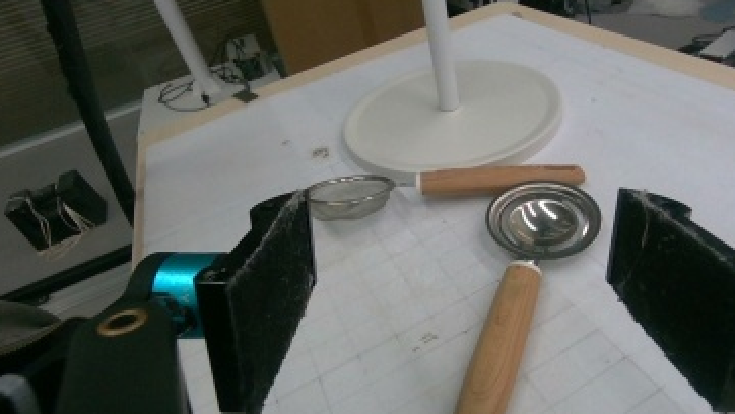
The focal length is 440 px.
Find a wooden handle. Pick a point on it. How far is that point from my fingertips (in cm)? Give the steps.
Where the fingertips would meet: pixel (451, 233), depth: about 11.2 cm
Wooden handle: pixel (492, 372), depth: about 20.6 cm
Forward = object depth - fingertip depth = 20.6 - 11.2 = 9.4 cm
Right of the fingertips: about 2.7 cm
Down from the fingertips: about 7.2 cm
Total distance = sqrt(forward^2 + right^2 + down^2) = sqrt(9.4^2 + 2.7^2 + 7.2^2) = 12.1 cm
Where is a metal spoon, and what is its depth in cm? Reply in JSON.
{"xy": [543, 218], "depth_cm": 28.6}
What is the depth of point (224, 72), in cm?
222.3
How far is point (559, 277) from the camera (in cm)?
26.2
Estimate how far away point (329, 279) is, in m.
0.296
